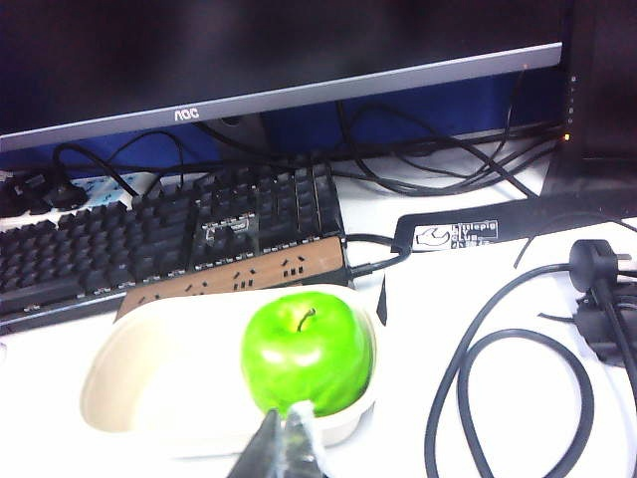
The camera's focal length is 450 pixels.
Of the spot at (x=380, y=355) and the spot at (x=372, y=216), the more remote from the camera is the spot at (x=372, y=216).
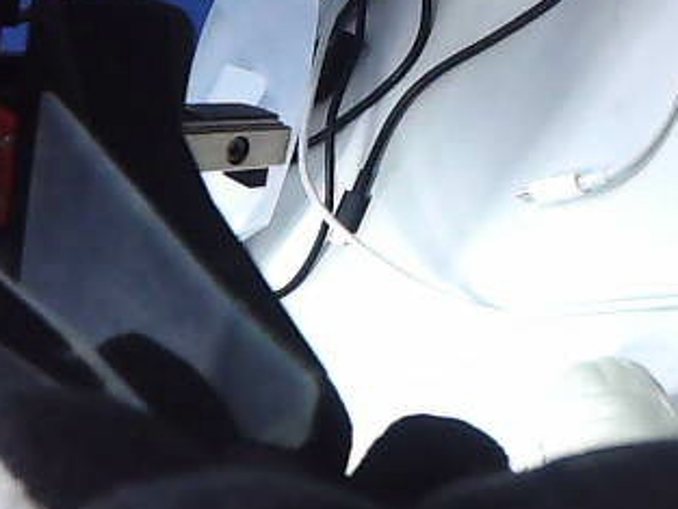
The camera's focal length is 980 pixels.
Of the spot at (x=27, y=100) and the spot at (x=161, y=293), the more remote from the camera is the spot at (x=27, y=100).
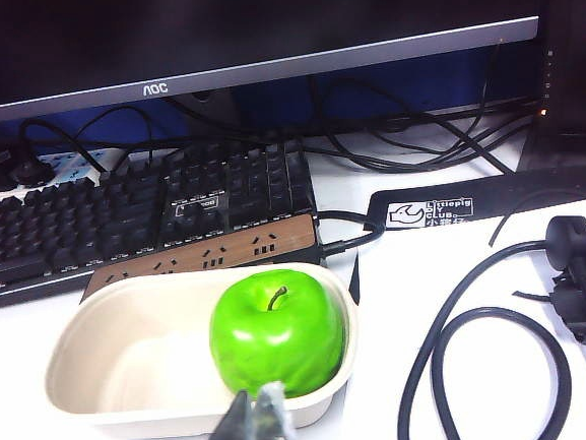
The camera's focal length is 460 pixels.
Of the spot at (x=21, y=129) and the spot at (x=451, y=417), the more remote from the camera is the spot at (x=21, y=129).
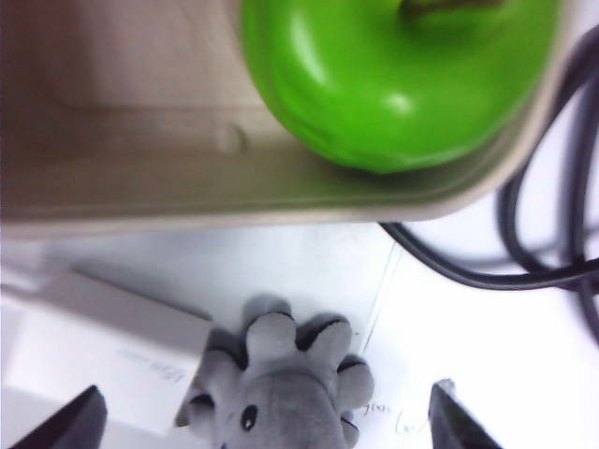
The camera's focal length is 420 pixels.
Of the spot at (x=349, y=198) and the spot at (x=478, y=298), the more remote from the camera is the spot at (x=478, y=298).
